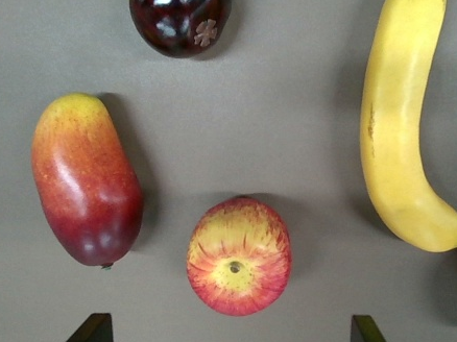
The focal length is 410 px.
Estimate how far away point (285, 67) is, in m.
0.277
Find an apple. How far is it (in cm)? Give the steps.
Position in the image: (239, 255)
Opposite edges: (238, 197), (238, 315)
Size in pixels = 315 - 197 = 118 px
True size ~ 7.8 cm
Depth = focal length * true size / size in pixels = 410 * 7.8 / 118 = 27.1 cm
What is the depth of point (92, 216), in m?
0.263
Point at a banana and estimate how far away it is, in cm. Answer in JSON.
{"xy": [402, 117], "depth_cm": 24.2}
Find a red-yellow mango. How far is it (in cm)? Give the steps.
Position in the image: (87, 179)
Opposite edges: (50, 105), (119, 259)
Size in pixels = sqrt((119 - 50)**2 + (259 - 105)**2) = 169 px
True size ~ 11.3 cm
Depth = focal length * true size / size in pixels = 410 * 11.3 / 169 = 27.4 cm
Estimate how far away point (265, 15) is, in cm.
27.0
